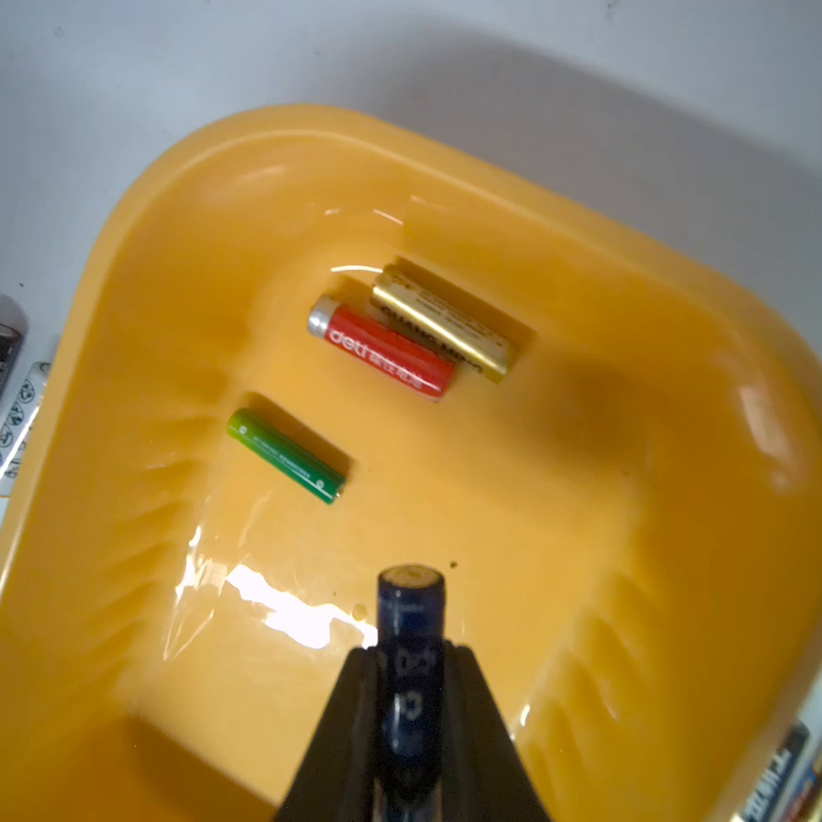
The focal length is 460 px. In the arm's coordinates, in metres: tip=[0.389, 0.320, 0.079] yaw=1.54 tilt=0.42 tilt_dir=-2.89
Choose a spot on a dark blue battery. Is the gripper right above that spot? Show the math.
Dark blue battery: at (409, 618)
Where the gripper would land: (403, 672)
Error right in the image ≈ 0.002 m
Error up in the image ≈ 0.018 m
Image right, in the arm's axes = (cos(yaw), sin(yaw)) = (cos(1.54), sin(1.54)) = (0.031, 1.000)
Image up, in the arm's axes = (-sin(yaw), cos(yaw)) = (-1.000, 0.031)
Move = error right × image right + error up × image up = 0.002 × (0.031, 1.000) + 0.018 × (-1.000, 0.031) = (-0.018, 0.003) m
New position = tip + move = (0.389, 0.320) + (-0.018, 0.003) = (0.371, 0.323) m
Length of the move = √((-0.018)² + 0.003²) = 0.018 m
Lined up (within 0.02 m)? 0.018 < 0.02, so yes
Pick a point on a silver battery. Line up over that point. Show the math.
Silver battery: at (3, 464)
Where the gripper would land: (403, 672)
Error right in the image ≈ -0.157 m
Error up in the image ≈ 0.025 m
Image right, in the arm's axes = (cos(yaw), sin(yaw)) = (cos(1.54), sin(1.54)) = (0.031, 1.000)
Image up, in the arm's axes = (-sin(yaw), cos(yaw)) = (-1.000, 0.031)
Move = error right × image right + error up × image up = -0.157 × (0.031, 1.000) + 0.025 × (-1.000, 0.031) = (-0.030, -0.156) m
New position = tip + move = (0.389, 0.320) + (-0.030, -0.156) = (0.359, 0.164) m
Length of the move = √((-0.030)² + (-0.156)²) = 0.159 m
Lined up already (within 0.02 m)? 0.159 ≥ 0.02, so no
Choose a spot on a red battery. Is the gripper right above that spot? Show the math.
Red battery: at (336, 323)
Where the gripper would land: (403, 672)
Error right in the image ≈ -0.027 m
Error up in the image ≈ 0.072 m
Image right, in the arm's axes = (cos(yaw), sin(yaw)) = (cos(1.54), sin(1.54)) = (0.031, 1.000)
Image up, in the arm's axes = (-sin(yaw), cos(yaw)) = (-1.000, 0.031)
Move = error right × image right + error up × image up = -0.027 × (0.031, 1.000) + 0.072 × (-1.000, 0.031) = (-0.073, -0.025) m
New position = tip + move = (0.389, 0.320) + (-0.073, -0.025) = (0.316, 0.295) m
Length of the move = √((-0.073)² + (-0.025)²) = 0.077 m
Lined up (within 0.02 m)? 0.077 ≥ 0.02, so no
